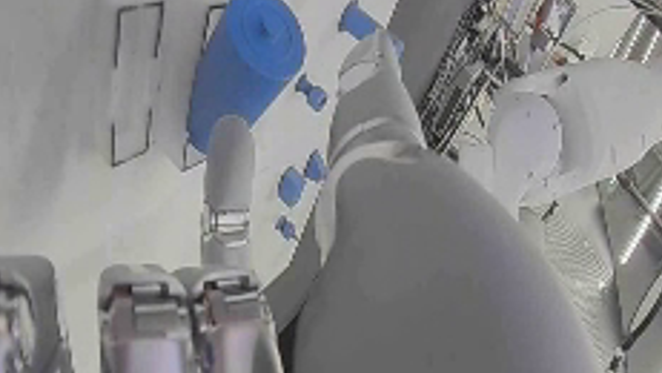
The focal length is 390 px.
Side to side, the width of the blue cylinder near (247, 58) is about 3.1 cm.
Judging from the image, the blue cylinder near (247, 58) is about 5.7 cm long.
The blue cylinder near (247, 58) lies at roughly 12.8 cm from the camera.
